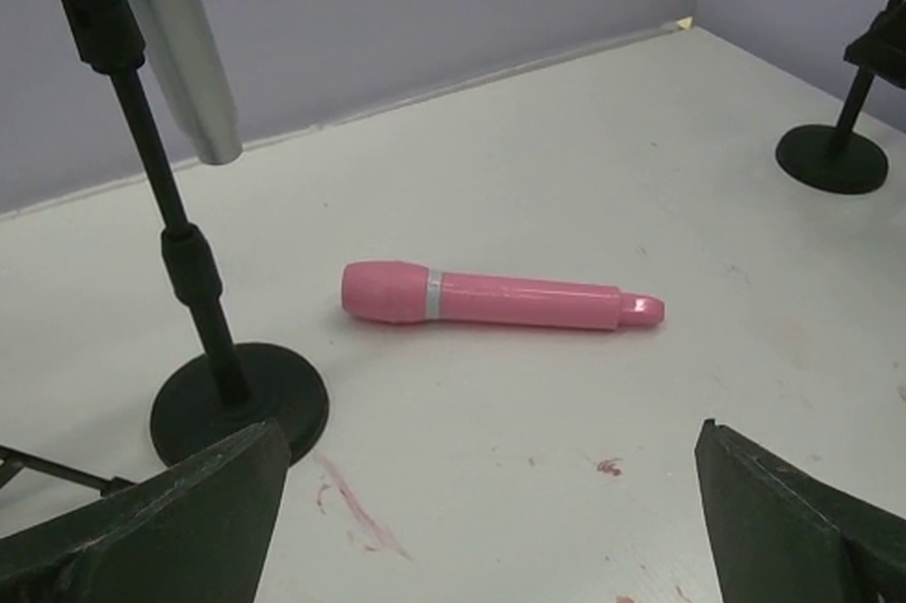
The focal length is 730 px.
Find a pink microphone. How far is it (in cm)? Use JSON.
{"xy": [390, 292], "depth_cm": 51.2}
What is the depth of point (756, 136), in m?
0.768
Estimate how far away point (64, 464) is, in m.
0.441
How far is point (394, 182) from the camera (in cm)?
66.8
